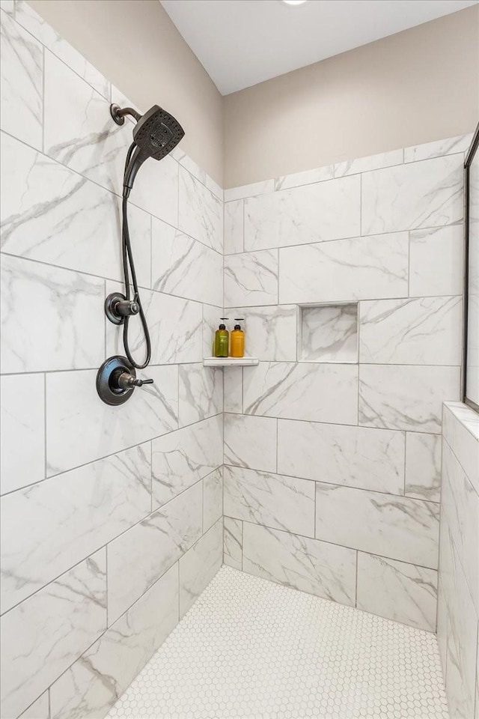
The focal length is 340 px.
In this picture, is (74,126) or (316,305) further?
(316,305)

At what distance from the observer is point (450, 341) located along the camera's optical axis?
50.9 inches

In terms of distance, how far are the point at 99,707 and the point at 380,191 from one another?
6.67 ft

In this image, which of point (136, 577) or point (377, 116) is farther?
point (377, 116)

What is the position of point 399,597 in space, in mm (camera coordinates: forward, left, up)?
(1388, -658, -978)

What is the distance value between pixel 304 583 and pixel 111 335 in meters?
1.42

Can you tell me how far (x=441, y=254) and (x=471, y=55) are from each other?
743mm

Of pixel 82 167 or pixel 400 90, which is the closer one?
pixel 82 167

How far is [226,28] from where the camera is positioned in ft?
4.49

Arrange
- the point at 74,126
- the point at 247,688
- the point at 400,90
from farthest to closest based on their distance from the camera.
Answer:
the point at 400,90 > the point at 247,688 > the point at 74,126

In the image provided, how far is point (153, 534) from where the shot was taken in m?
1.22

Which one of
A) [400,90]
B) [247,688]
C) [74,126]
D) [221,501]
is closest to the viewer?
[74,126]

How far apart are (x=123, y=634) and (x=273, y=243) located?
1.62 meters

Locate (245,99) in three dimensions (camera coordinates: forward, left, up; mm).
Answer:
(1673, -32, 1290)

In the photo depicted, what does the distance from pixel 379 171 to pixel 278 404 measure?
3.56ft

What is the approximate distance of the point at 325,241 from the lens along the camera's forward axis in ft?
4.91

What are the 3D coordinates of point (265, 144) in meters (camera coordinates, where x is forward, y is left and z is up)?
(1.63, -0.13, 1.04)

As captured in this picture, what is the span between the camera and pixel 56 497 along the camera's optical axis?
87 cm

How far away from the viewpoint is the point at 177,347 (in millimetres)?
1355

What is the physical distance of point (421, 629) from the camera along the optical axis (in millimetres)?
1361

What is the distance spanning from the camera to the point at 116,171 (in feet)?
3.42

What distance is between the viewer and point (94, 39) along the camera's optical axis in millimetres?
980

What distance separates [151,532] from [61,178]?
115cm
